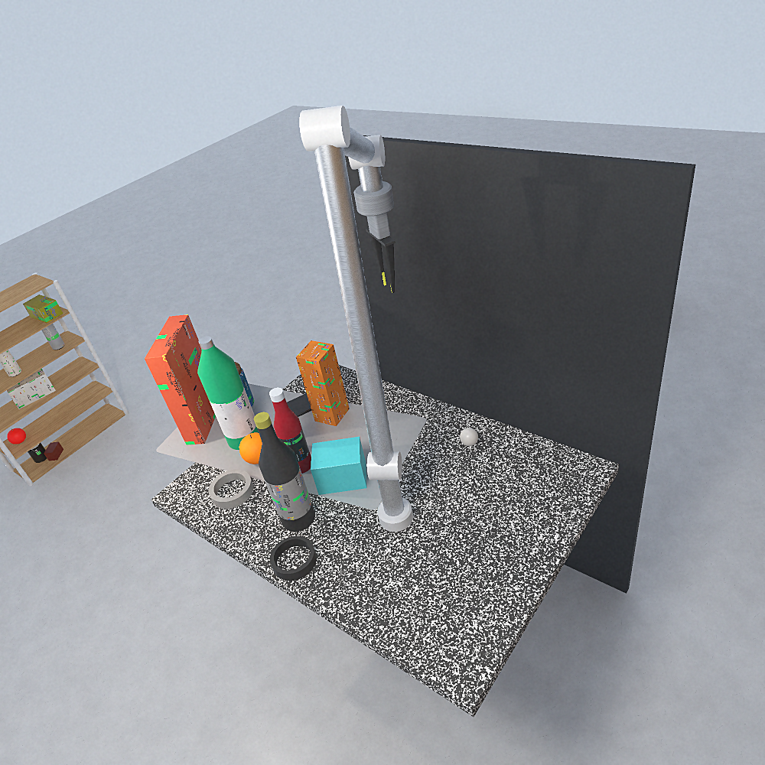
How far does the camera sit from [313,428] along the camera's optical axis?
1611mm

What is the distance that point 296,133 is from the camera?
6.201 meters

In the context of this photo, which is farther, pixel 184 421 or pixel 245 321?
pixel 245 321

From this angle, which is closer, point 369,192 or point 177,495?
point 369,192

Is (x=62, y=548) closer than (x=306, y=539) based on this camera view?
No

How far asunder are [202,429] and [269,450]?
459 millimetres

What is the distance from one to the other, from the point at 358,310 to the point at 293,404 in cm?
70.0

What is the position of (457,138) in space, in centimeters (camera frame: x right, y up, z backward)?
(64.4, 209.0, -537.5)

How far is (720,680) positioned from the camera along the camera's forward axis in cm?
169.6

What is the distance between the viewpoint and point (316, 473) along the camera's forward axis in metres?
1.386

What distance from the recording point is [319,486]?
4.633 feet

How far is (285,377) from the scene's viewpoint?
3.072 metres

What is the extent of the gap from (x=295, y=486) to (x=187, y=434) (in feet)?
1.522

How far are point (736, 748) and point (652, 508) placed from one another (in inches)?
30.00

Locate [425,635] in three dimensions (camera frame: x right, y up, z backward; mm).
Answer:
(78, -454, -1130)

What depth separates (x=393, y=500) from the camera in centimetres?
127.7

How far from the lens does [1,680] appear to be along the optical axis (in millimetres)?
2028

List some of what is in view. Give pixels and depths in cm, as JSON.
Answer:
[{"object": "box", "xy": [338, 466], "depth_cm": 137.6}, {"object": "bottle", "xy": [290, 429], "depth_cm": 140.7}]
